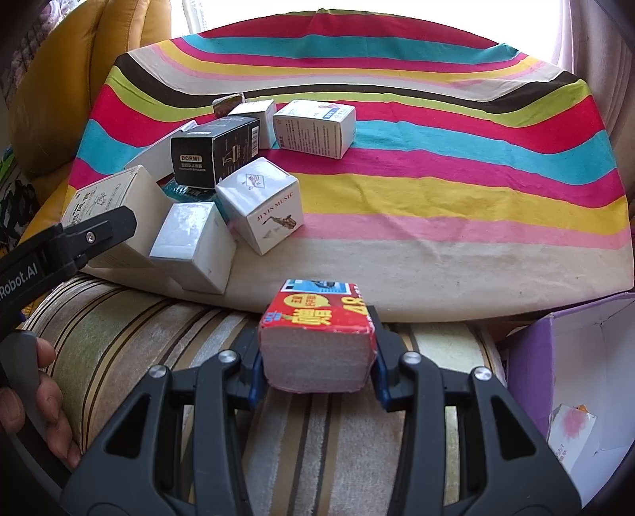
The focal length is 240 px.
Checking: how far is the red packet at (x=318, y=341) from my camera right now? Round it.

approx. 8 cm

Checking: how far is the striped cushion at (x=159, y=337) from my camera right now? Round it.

approx. 12 cm

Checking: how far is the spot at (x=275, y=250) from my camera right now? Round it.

approx. 16 cm

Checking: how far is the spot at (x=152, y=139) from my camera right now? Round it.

approx. 30 cm

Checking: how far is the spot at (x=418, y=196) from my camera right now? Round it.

approx. 19 cm

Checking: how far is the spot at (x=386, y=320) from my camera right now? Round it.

approx. 14 cm

